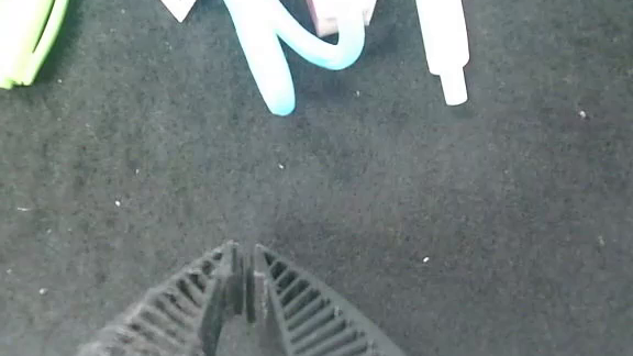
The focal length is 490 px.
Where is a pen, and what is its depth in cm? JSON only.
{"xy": [437, 9], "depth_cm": 15.1}
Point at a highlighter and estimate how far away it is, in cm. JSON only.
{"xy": [26, 9], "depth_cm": 14.9}
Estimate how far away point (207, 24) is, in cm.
15.8
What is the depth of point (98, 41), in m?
0.158
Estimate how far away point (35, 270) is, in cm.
15.2
